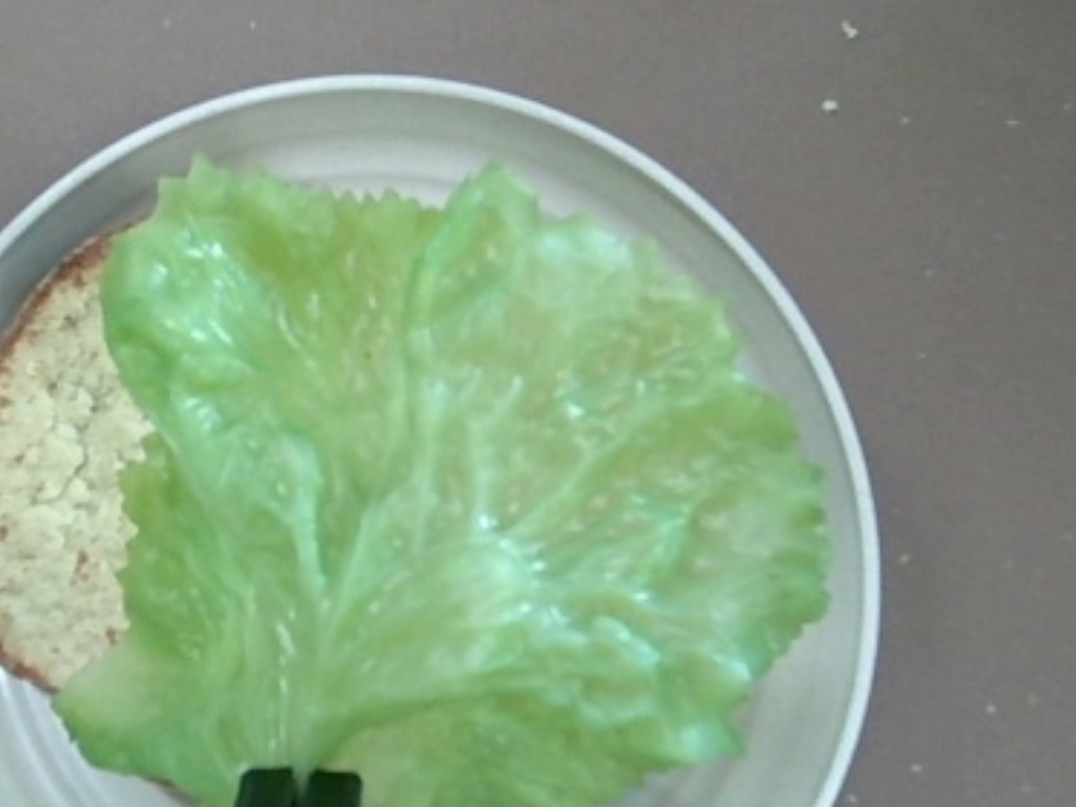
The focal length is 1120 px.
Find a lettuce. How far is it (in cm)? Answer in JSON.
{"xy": [477, 549], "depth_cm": 14.9}
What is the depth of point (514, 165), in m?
0.24
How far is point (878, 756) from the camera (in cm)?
22.9
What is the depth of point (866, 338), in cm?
24.3
